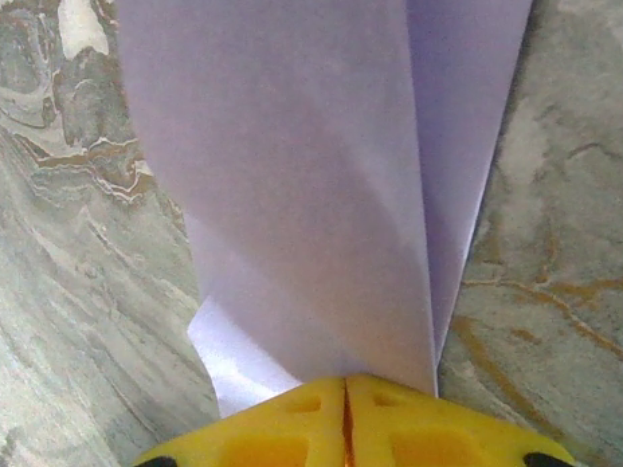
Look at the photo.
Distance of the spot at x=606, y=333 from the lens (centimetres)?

approximately 6.1 centimetres

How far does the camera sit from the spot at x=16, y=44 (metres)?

approximately 0.145 metres

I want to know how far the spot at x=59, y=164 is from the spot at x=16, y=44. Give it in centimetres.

approximately 3.4 centimetres

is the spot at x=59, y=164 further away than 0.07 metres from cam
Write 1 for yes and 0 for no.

1

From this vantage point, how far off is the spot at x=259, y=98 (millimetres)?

approximately 78 millimetres

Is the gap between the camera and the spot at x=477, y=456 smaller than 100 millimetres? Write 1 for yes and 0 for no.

1

